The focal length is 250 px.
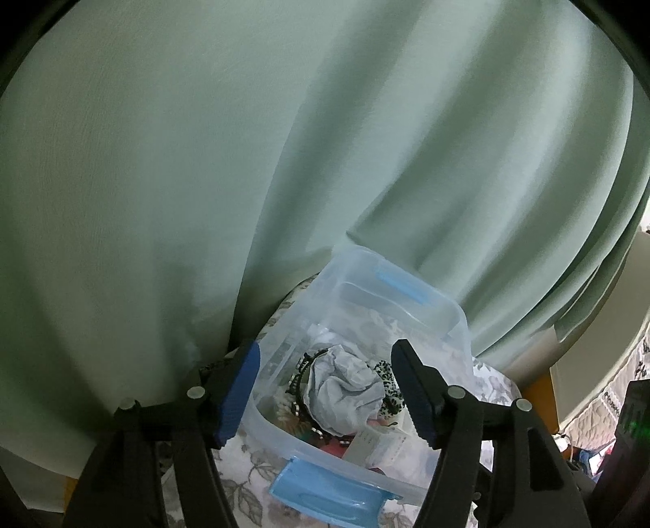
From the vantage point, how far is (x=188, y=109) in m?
0.149

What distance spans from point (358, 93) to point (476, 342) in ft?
1.672

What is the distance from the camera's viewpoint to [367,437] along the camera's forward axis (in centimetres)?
21.3

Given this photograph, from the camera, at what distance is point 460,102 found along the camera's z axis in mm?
261

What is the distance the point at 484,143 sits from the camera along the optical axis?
0.870 feet

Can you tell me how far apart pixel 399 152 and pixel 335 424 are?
14.76 inches

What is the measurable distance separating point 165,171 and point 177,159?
0.015 meters

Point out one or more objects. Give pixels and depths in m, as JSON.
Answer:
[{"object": "cloth", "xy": [345, 390], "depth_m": 0.226}]

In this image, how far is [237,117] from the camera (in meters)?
0.196

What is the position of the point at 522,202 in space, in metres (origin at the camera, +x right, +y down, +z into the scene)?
(0.340, -0.130, 0.305)

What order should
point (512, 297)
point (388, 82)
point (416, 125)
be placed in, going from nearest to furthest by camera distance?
1. point (388, 82)
2. point (416, 125)
3. point (512, 297)

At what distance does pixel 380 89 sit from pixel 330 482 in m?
0.421

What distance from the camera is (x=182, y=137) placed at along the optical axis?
16.4cm

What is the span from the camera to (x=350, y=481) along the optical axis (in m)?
0.124

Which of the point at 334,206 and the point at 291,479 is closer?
the point at 291,479

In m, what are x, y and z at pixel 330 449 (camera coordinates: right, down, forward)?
(0.009, 0.175, 0.211)

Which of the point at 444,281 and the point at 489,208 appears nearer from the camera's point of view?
the point at 489,208

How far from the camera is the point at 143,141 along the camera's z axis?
0.133m
